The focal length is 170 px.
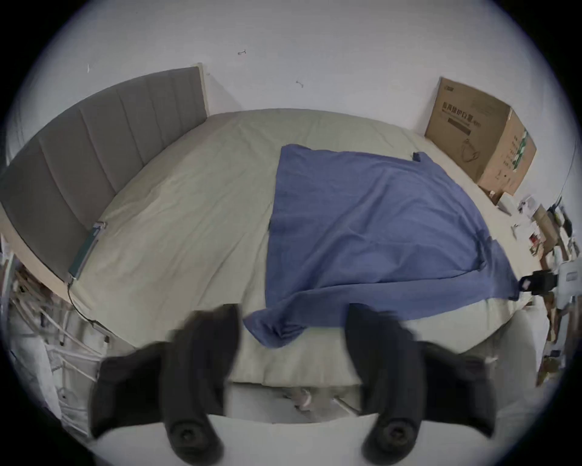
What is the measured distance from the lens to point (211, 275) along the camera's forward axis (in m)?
0.20

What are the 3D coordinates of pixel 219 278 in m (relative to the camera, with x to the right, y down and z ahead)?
(-0.087, 0.054, 0.195)

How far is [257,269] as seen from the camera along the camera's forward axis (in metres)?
0.21

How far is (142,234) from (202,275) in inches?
6.20

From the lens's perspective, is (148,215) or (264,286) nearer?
(264,286)

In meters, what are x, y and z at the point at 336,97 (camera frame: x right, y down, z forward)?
(0.271, -0.808, 0.795)

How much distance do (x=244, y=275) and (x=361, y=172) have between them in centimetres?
32.6

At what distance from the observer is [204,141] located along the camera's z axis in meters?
0.46

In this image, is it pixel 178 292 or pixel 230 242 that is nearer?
pixel 178 292

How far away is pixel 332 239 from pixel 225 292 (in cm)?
15.1

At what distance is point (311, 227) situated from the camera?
0.25m

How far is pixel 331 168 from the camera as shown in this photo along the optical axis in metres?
0.36

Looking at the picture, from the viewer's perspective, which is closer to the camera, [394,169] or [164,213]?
[164,213]

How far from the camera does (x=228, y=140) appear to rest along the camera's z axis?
0.45m

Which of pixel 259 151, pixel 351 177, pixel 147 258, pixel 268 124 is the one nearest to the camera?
pixel 147 258

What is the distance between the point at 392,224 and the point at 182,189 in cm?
40.0

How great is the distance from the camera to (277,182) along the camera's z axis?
31.2 cm

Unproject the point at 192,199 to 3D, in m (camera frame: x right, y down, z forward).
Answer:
(-0.181, -0.064, 0.280)

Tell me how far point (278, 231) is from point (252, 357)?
16.3 centimetres

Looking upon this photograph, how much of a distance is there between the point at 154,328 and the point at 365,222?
330 mm

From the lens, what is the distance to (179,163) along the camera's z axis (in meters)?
0.37

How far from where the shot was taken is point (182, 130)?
603 mm

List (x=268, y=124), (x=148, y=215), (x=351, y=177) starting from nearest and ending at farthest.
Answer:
1. (x=148, y=215)
2. (x=351, y=177)
3. (x=268, y=124)
